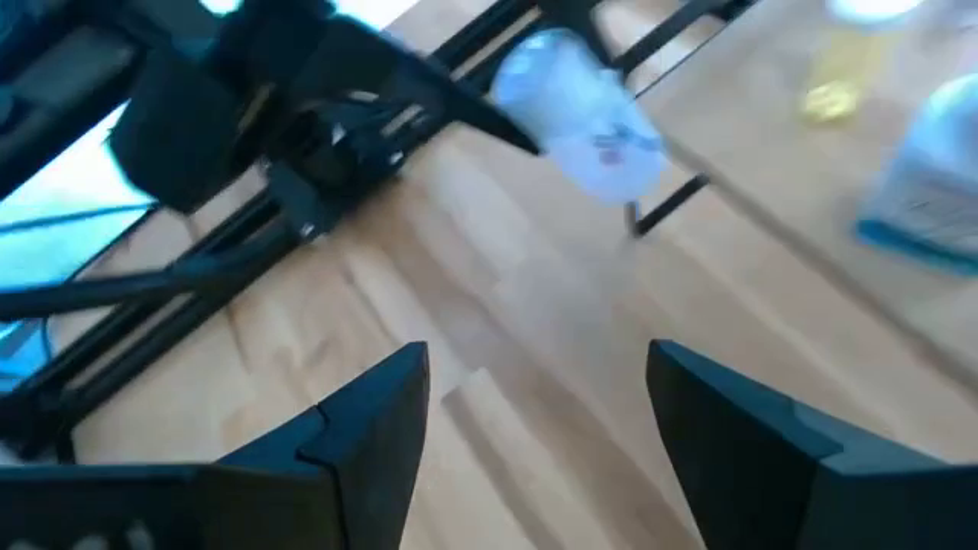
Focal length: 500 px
Measure how far the yellow bottle at <861, 32> sits above or below the gripper's centerline in the wrist view. (Unit: m) Count up as positive.
0.08
Determine if the end effector, advanced 0.16 m along its pointing direction, would still be short of the yellow bottle at <861, 32>. Write 1 for yes and 0 for no.
0
Whether the yellow bottle at <861, 32> is to the gripper's right. Write 1 for yes and 0 for no.
1
